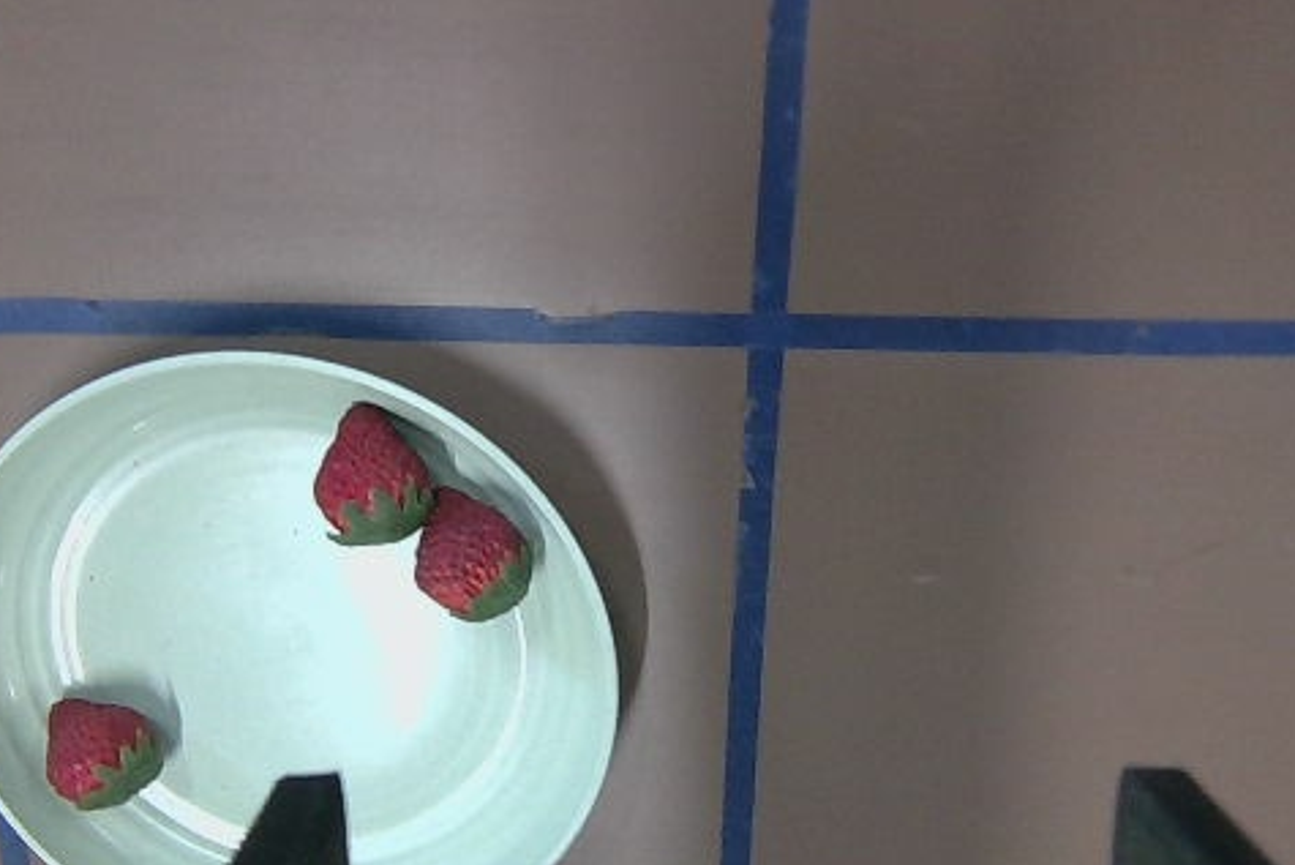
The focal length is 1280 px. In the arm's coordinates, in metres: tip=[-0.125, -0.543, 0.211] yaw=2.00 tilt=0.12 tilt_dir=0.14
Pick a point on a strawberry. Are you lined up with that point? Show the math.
Strawberry: pixel (478, 560)
Going straight down, the gripper lands at: (717, 399)
Gap right in the picture ≈ -0.064 m
Gap up in the picture ≈ -0.037 m
Picture right, in the arm's axes = (cos(yaw), sin(yaw)) = (cos(2.00), sin(2.00)) = (-0.416, 0.909)
Picture up, in the arm's axes = (-sin(yaw), cos(yaw)) = (-0.909, -0.416)
Move = gap right × picture right + gap up × picture up = -0.064 × (-0.416, 0.909) + (-0.037) × (-0.909, -0.416) = (0.060, -0.043) m
Target = tip + move = (-0.125, -0.543) + (0.060, -0.043) = (-0.065, -0.586) m
Length of the move = √(0.060² + (-0.043)²) = 0.074 m
Lined up (within 0.02 m)? 0.074 ≥ 0.02, so no
